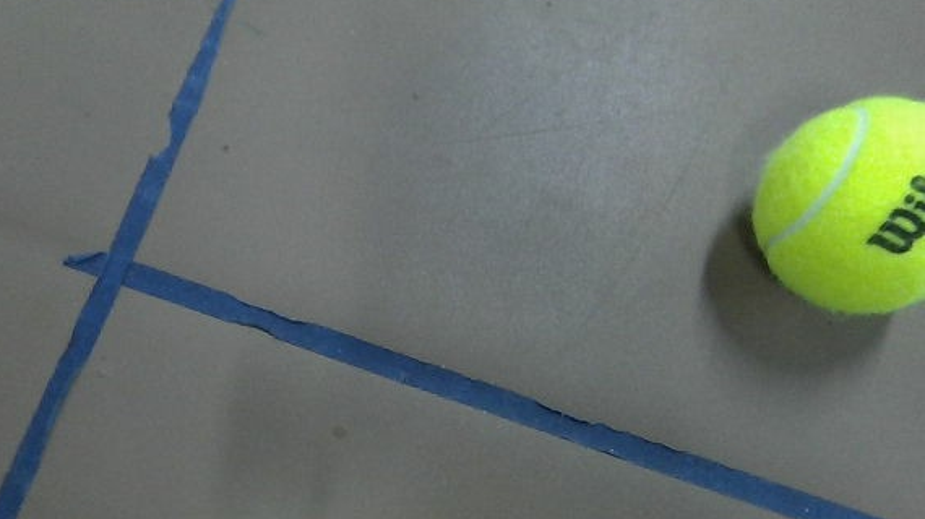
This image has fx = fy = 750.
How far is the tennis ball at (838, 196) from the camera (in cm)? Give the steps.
True size ≈ 6.4 cm
Edge pixels: (838, 107), (838, 310)
Size in the image = 310 − 107 = 203 px
Depth = focal length × true size ÷ size in the image = 750 × 6.4 ÷ 203 = 23.6 cm
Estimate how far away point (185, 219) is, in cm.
27.9
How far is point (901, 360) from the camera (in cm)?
27.0
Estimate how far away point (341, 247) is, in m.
0.277
